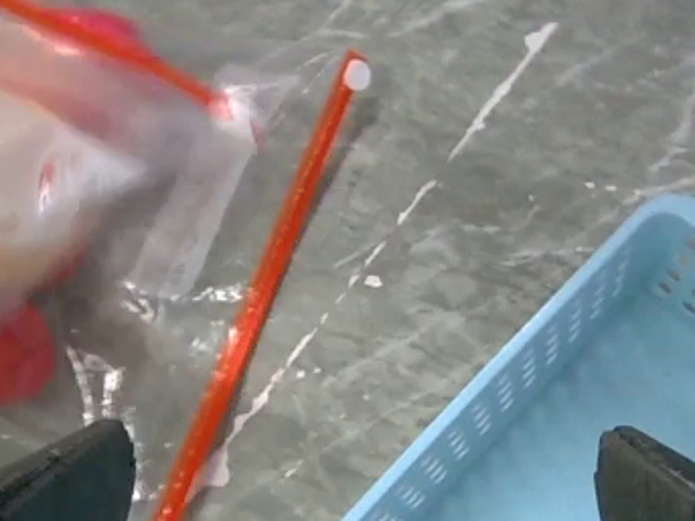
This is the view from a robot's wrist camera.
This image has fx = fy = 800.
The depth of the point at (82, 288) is 441 mm.
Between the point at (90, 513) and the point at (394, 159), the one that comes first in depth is the point at (90, 513).
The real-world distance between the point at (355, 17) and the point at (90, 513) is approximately 392 mm.
